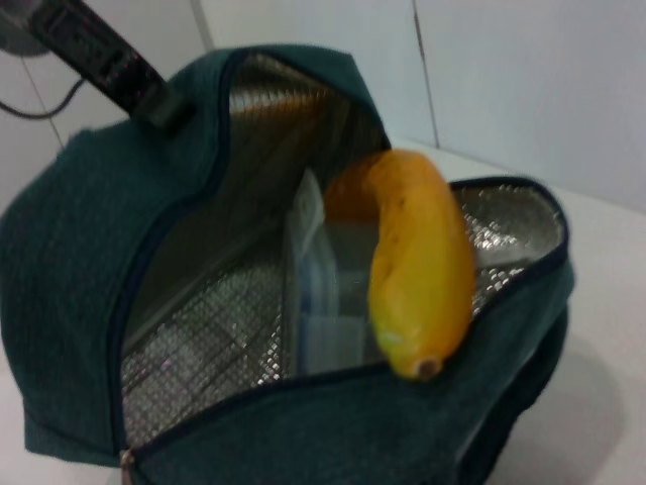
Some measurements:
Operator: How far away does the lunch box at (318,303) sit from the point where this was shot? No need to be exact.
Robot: 29 cm.
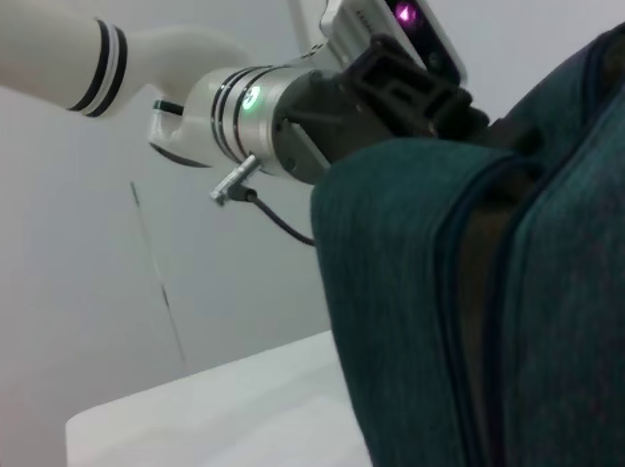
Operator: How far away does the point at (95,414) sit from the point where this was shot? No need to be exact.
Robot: 73 cm.
